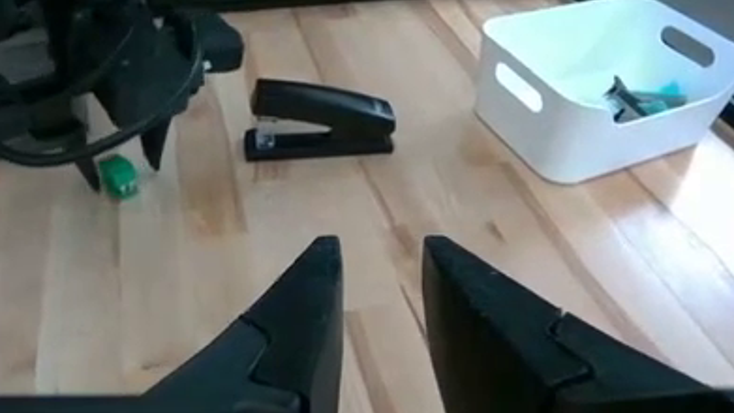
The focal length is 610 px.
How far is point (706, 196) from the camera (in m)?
0.483
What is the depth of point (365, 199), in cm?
46.1
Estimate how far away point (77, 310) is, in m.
0.374
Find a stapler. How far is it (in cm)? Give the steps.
Pixel: (323, 119)
Opposite edges: (320, 85), (320, 156)
Size in the image = 156 - 85 = 71 px
Physical size: about 5.7 cm
Depth = focal length * physical size / size in the image = 610 * 5.7 / 71 = 49.0 cm
